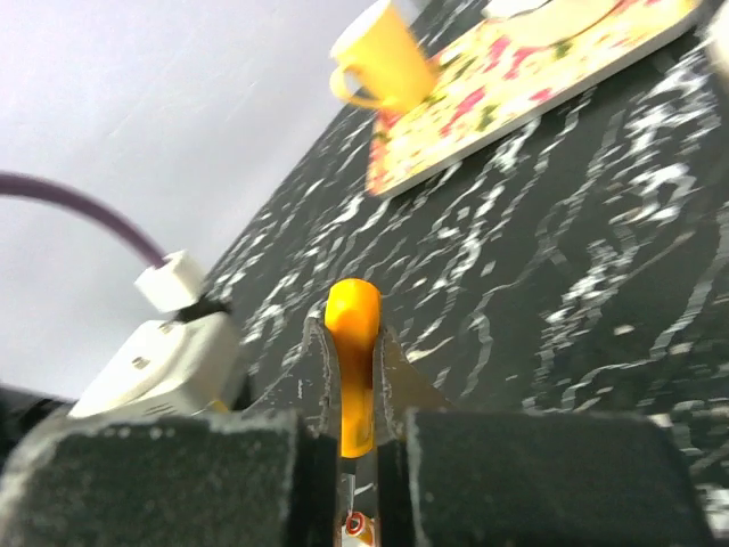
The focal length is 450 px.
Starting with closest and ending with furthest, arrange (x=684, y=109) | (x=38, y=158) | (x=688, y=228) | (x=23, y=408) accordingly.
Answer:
(x=23, y=408) → (x=688, y=228) → (x=684, y=109) → (x=38, y=158)

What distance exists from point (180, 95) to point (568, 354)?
61.3 cm

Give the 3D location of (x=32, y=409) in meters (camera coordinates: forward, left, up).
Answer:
(0.204, 0.156, -0.061)

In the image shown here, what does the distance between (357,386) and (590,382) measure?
0.491ft

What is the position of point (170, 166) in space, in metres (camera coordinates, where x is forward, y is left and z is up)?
(0.644, 0.288, 0.162)

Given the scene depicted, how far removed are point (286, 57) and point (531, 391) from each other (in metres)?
0.619

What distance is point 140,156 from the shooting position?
624 millimetres

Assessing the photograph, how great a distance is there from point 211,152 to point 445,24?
0.382 meters

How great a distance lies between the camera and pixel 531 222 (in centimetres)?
30.8

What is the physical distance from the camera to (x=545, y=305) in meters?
0.265

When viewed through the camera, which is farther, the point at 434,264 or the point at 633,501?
the point at 434,264

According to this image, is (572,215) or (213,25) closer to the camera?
(572,215)

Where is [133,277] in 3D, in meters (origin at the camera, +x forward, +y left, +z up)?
(0.669, 0.355, 0.001)

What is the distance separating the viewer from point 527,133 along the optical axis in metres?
0.365

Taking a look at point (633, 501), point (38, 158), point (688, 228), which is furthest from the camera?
point (38, 158)

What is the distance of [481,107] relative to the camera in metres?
0.424

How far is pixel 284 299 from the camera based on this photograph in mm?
480

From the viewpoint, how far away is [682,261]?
0.741 ft

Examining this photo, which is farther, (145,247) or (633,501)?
(145,247)

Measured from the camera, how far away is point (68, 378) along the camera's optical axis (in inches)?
26.53

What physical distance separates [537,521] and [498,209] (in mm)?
326

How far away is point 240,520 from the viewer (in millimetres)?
32

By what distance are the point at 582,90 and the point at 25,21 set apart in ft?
2.045
